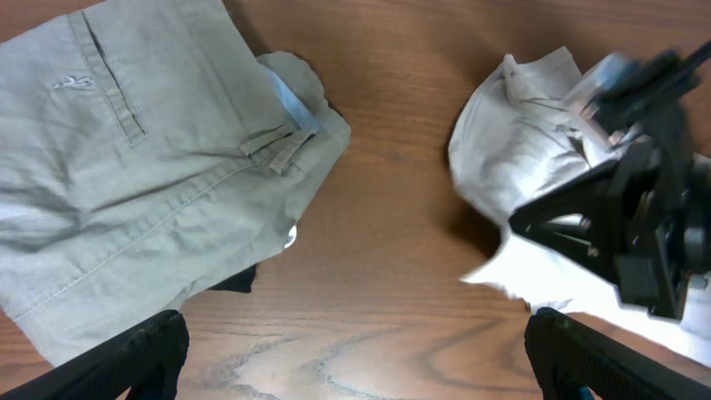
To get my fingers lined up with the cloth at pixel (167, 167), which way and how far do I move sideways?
Left 0.135 m
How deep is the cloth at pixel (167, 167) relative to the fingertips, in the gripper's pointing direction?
0.167 m
